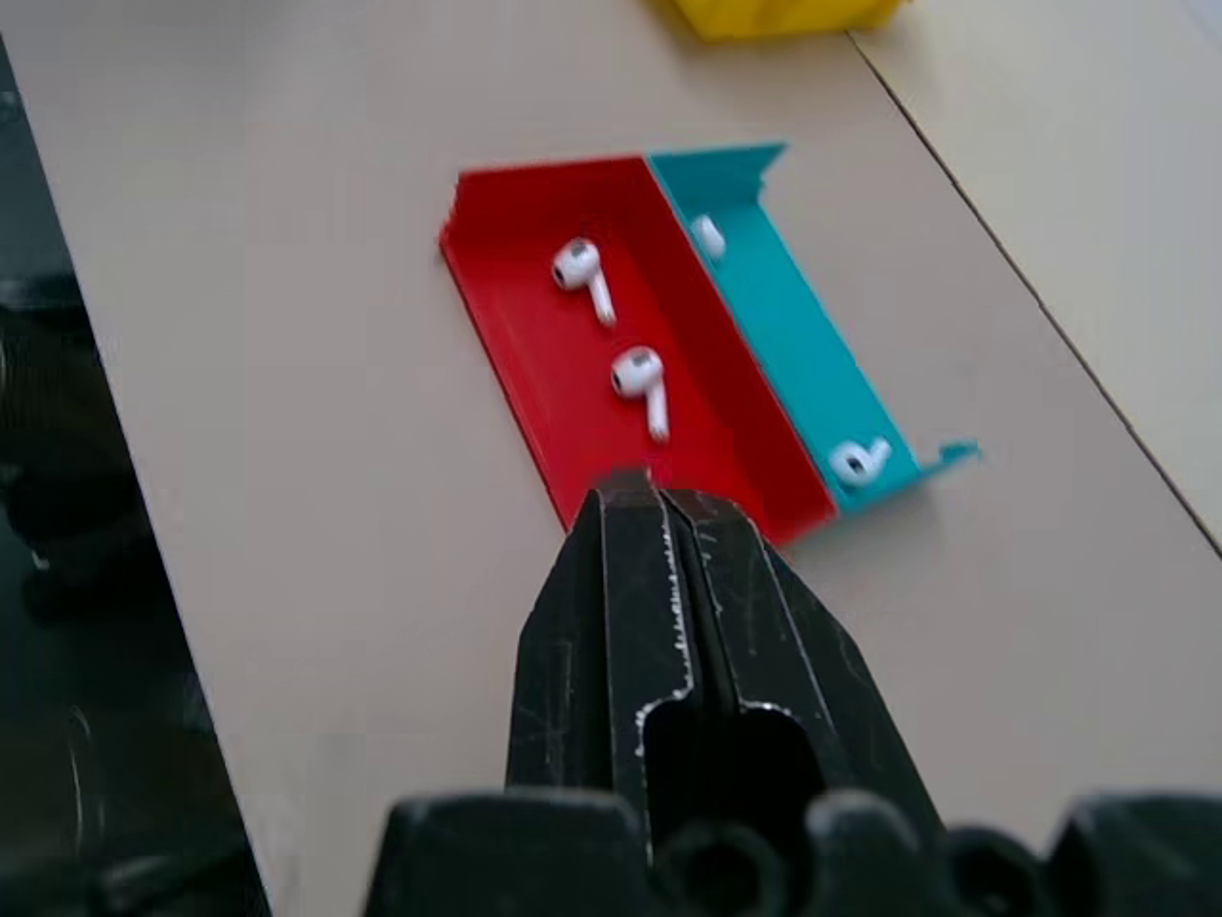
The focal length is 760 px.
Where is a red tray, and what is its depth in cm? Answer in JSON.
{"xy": [736, 447], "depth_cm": 26.3}
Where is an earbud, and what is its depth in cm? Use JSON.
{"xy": [638, 371], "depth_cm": 25.3}
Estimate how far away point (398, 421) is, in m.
0.228
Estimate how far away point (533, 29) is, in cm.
33.1
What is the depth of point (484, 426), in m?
0.236
